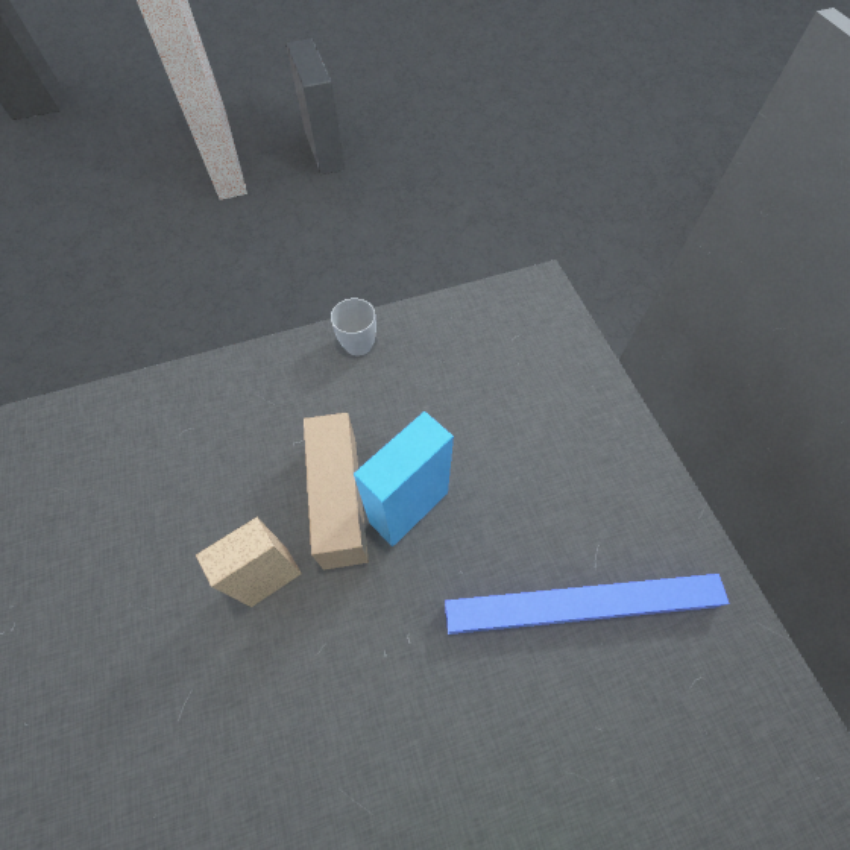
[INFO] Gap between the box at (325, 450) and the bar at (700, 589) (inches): 3
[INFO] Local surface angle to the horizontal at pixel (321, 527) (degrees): 0
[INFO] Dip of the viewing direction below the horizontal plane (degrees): 62
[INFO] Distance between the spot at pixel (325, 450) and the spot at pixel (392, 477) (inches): 4
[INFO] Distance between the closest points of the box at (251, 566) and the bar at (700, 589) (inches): 5
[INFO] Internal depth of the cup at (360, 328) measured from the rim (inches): 2
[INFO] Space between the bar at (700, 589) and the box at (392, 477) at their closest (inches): 3
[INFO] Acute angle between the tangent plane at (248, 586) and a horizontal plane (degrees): 90
